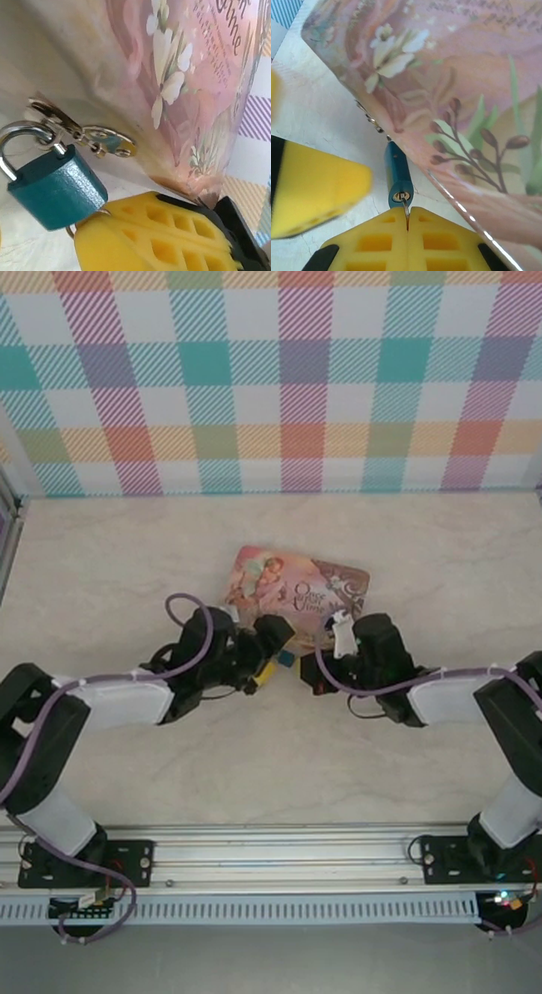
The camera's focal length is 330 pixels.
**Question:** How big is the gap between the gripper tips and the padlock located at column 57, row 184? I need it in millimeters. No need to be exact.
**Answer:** 29 millimeters.

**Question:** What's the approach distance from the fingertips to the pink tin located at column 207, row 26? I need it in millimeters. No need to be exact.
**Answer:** 41 millimeters.

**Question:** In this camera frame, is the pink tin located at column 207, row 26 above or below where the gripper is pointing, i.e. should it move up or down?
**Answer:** Up.

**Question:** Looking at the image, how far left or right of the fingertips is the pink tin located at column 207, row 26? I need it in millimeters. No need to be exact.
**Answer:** 23 millimeters right.

